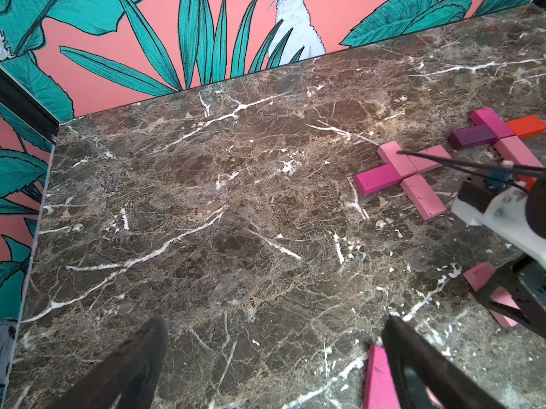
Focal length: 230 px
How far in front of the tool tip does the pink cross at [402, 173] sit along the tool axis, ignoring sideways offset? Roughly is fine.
10 in.
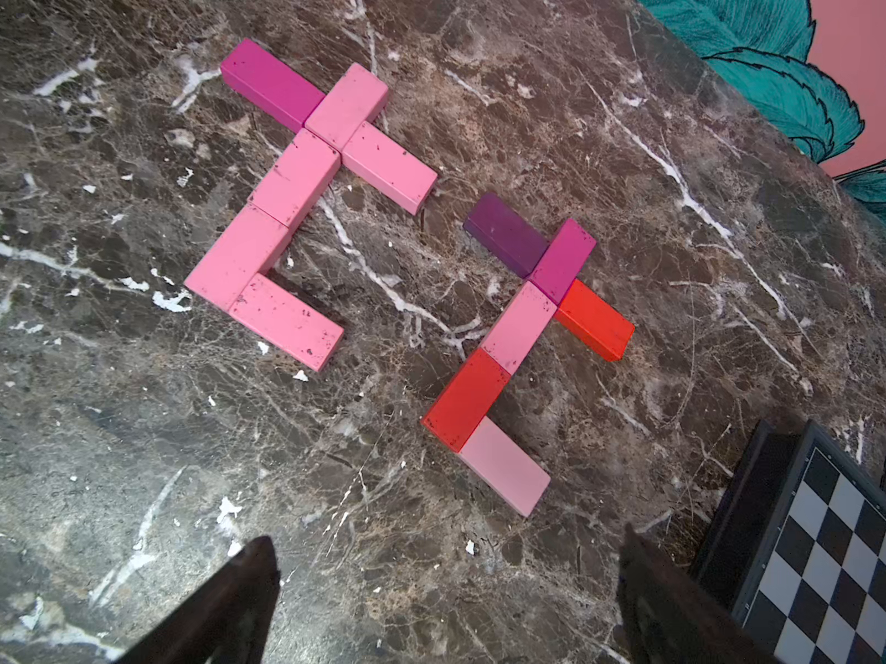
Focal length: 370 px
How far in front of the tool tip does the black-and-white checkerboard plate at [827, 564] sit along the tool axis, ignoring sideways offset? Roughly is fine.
4 in.
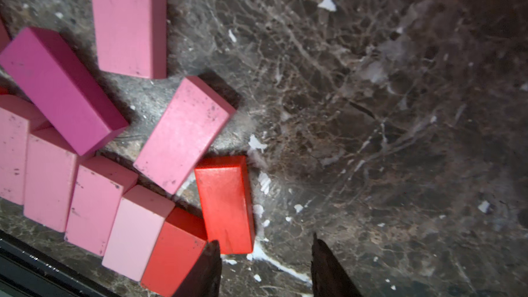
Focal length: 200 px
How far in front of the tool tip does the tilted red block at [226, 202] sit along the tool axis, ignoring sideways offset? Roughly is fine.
1 in.
